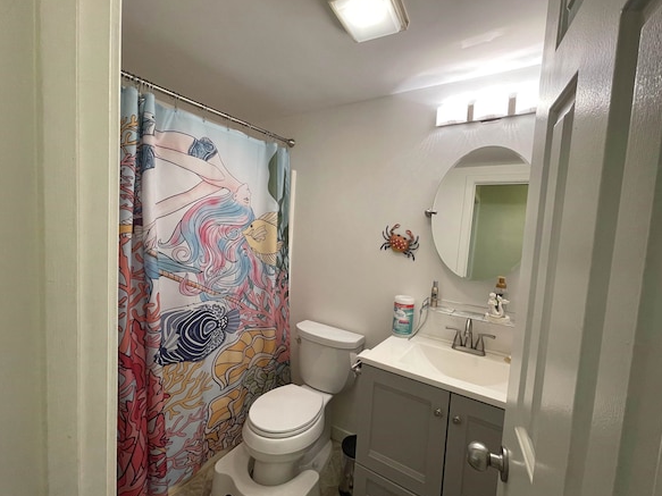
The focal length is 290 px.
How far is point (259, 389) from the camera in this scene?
199 cm

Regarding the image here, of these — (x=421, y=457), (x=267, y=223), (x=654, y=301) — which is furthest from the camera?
(x=267, y=223)

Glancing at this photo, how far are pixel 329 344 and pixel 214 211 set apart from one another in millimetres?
1035

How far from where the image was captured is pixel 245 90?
70.4 inches

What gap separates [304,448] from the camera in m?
1.44

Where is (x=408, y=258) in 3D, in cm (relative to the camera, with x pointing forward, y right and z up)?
(172, 46, -6)

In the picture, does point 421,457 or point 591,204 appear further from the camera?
point 421,457

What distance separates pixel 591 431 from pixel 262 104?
2.16 metres

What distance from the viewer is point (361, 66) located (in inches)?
56.9

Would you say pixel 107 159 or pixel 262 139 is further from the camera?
pixel 262 139

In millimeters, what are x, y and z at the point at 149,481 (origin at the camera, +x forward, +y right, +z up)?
(1415, -867, -1120)

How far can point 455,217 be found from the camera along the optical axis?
5.15ft

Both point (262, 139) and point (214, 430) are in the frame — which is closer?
point (214, 430)

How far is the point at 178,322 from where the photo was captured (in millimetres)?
1543

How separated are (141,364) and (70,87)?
1.32m

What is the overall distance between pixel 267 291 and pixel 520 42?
186 cm

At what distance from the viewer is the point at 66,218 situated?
1.37ft

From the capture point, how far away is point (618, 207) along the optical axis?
311mm

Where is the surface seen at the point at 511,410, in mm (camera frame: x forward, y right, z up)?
(676, 428, -384)

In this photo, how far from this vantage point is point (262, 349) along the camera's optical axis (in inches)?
79.0

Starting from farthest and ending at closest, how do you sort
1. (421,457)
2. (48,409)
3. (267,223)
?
(267,223)
(421,457)
(48,409)

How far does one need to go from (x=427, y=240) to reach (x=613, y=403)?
4.70 ft

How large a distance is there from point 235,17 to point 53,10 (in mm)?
1003
